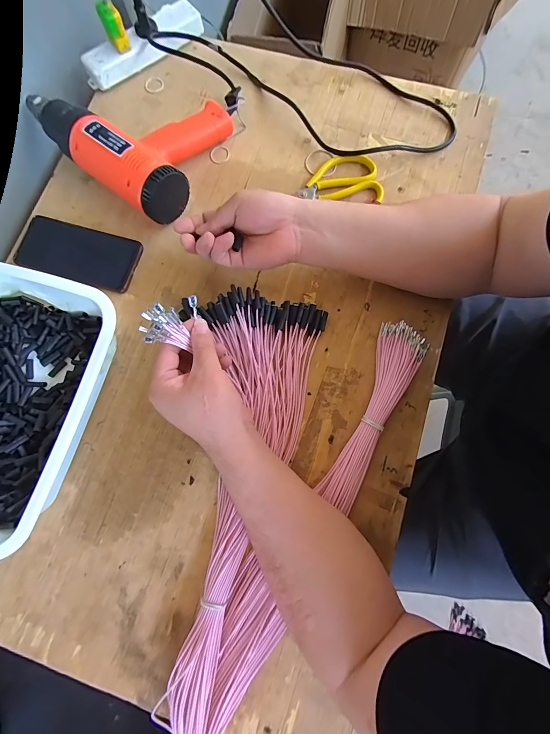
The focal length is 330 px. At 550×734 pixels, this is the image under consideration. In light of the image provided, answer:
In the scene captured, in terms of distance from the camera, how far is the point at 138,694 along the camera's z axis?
1.123 feet

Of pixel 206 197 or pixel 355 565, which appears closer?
pixel 355 565

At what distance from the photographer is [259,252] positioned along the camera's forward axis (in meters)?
0.368

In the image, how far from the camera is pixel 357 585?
29.7 centimetres

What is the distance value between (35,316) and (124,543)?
11.74 inches

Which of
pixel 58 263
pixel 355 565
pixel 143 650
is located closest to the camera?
pixel 355 565

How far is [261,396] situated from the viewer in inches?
15.42

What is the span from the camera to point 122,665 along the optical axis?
34.9 centimetres

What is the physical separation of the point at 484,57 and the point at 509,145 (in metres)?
0.370

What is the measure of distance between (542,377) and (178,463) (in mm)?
395

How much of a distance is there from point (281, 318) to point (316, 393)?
4.02 inches

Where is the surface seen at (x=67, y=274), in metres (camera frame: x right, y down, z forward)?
(-0.282, -0.125, 0.443)

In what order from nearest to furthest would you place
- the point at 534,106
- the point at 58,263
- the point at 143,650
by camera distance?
the point at 143,650
the point at 58,263
the point at 534,106

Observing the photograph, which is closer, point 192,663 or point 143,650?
point 192,663

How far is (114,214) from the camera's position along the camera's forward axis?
46.4 centimetres

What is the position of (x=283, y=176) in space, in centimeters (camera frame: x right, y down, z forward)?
(1.3, -27.2, 46.7)

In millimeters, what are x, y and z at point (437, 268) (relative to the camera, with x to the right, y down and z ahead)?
(184, -112, 369)

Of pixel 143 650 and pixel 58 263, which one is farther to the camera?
pixel 58 263

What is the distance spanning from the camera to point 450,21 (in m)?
0.952

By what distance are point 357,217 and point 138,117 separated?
414 mm

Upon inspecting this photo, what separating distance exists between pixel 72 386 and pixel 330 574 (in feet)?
1.168

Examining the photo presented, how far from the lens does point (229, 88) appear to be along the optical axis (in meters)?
0.485

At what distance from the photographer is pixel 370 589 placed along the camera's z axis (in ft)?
0.986
